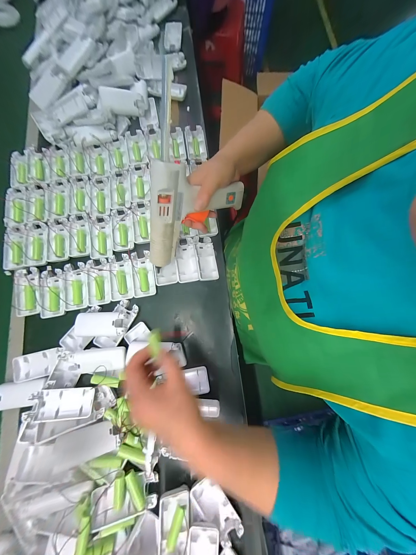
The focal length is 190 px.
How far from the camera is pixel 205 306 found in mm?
397

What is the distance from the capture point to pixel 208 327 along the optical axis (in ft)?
1.27

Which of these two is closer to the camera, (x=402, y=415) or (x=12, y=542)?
(x=402, y=415)

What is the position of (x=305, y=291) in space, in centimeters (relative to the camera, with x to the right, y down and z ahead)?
(11.6, 1.6, 22.8)

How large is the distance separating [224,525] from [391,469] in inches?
12.24

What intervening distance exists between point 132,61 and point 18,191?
43.5cm

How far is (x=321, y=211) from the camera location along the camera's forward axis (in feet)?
0.68

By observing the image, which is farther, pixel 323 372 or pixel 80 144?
pixel 80 144

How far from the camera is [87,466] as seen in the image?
30.0 centimetres

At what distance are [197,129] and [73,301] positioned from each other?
0.49m

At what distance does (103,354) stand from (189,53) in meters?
0.83

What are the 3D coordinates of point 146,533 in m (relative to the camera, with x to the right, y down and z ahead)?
(-0.097, 0.403, 0.300)

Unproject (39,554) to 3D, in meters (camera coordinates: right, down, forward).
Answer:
(-0.255, 0.420, 0.289)

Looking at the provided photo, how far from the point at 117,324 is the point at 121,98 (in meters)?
0.54

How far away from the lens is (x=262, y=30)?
3.971ft

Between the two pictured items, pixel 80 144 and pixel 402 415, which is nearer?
pixel 402 415

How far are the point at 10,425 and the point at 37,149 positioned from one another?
594 mm

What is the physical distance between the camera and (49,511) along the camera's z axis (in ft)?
0.94

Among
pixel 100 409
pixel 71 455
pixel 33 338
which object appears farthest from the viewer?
pixel 33 338

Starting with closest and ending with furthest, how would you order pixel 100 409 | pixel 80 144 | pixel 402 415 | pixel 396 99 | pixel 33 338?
1. pixel 402 415
2. pixel 396 99
3. pixel 100 409
4. pixel 33 338
5. pixel 80 144

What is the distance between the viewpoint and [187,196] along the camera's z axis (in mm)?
304

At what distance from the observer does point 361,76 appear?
0.674 feet

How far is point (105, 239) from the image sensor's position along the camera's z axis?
16.33 inches
